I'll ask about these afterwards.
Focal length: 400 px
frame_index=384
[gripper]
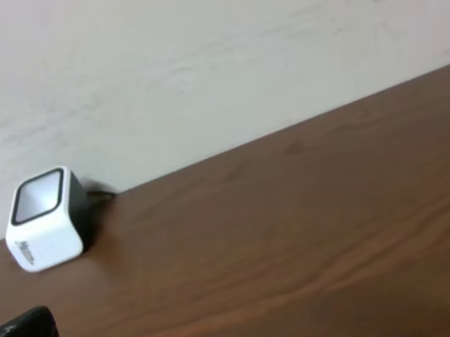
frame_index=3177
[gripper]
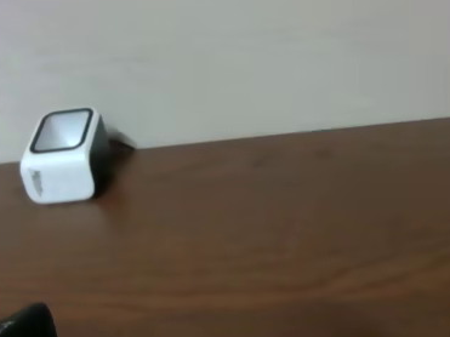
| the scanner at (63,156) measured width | 111 mm |
